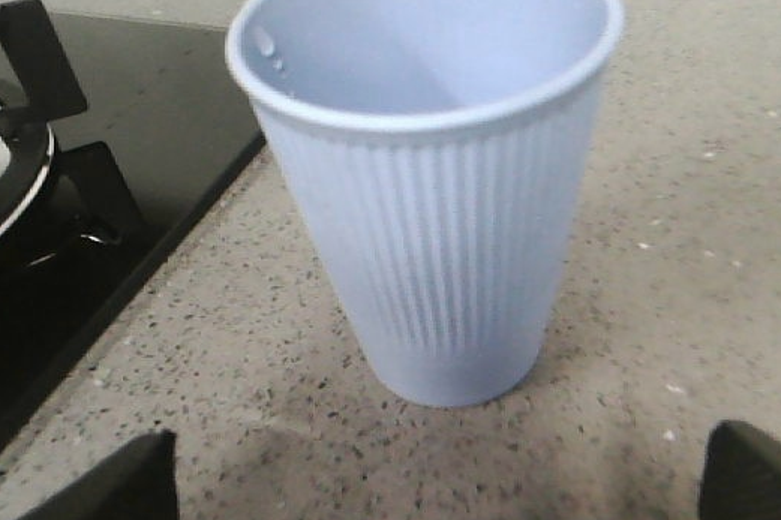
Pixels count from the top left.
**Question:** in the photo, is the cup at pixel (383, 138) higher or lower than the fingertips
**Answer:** The cup at pixel (383, 138) is higher in the photo.

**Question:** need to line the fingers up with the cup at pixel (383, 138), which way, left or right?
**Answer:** Left, that's it.

